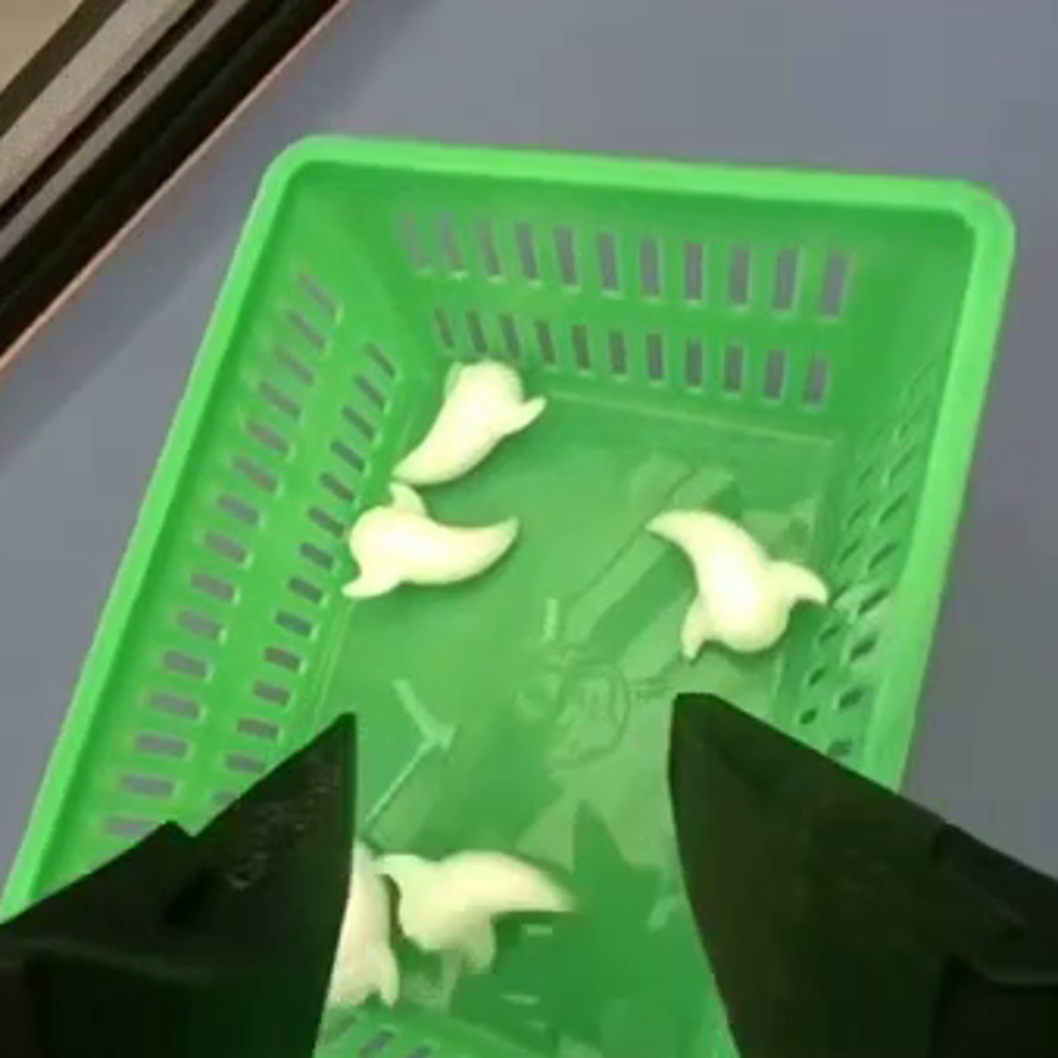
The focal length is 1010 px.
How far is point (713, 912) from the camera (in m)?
0.093
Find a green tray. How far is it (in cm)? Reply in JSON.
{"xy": [578, 591], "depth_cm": 19.2}
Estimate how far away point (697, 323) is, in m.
0.170
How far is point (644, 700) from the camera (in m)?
0.183
